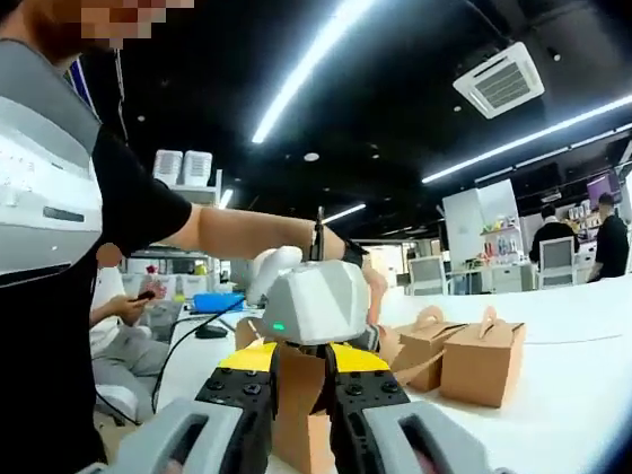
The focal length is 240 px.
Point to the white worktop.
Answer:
[580, 402]

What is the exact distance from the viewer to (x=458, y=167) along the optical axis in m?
3.47

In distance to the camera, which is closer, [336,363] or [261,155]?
[336,363]

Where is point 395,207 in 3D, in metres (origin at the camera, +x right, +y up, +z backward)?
(1.825, 0.678, -5.218)

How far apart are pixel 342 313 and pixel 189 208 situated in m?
0.32

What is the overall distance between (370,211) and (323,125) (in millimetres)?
2959

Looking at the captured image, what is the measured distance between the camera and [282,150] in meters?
3.29

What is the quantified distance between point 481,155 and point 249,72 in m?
3.54

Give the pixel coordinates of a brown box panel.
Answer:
[300,419]

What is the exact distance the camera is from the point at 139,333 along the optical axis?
800 mm

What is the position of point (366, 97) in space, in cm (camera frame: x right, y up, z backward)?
(56.7, 151.5, -224.1)

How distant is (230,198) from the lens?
468.5cm

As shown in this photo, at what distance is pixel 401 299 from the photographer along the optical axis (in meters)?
1.18

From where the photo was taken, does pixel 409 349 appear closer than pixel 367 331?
No

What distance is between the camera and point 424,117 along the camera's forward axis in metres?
2.48

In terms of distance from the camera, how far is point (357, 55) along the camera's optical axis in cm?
166.9

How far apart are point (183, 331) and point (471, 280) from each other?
4418 millimetres

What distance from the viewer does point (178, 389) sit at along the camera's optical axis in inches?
10.64
